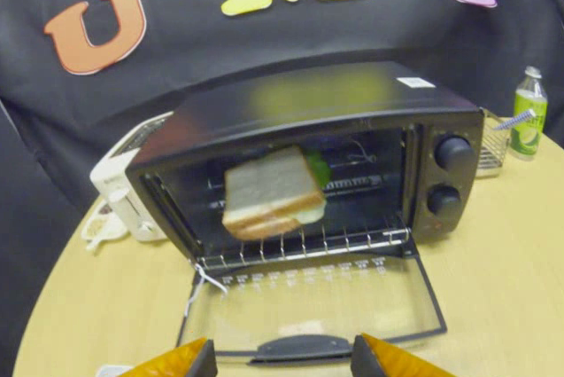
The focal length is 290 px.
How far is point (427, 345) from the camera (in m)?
0.227
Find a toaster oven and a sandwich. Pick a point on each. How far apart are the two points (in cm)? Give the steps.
Toaster oven: pixel (302, 97), depth ≈ 25.2 cm
Sandwich: pixel (272, 192), depth ≈ 28.0 cm
Offset across the image ≈ 11.2 cm
Depth offset = 28.0 − 25.2 = 2.8 cm
Straight-line distance = √(offset across the image² + depth offset²) = √(11.2² + 2.8²) = 11.5 cm
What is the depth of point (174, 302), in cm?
32.3
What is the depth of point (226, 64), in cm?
52.1
